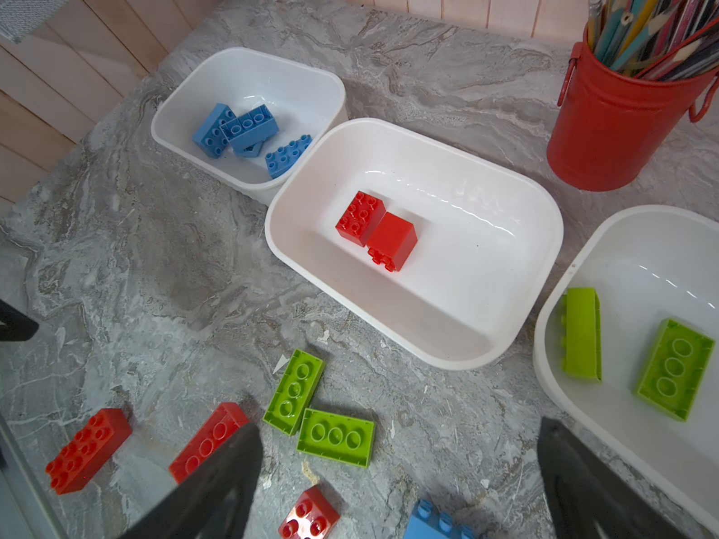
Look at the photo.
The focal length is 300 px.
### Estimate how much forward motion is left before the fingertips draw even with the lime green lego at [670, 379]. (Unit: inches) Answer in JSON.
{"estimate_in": 4.3}

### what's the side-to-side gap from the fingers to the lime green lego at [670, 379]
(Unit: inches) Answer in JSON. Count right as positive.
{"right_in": 8.1}

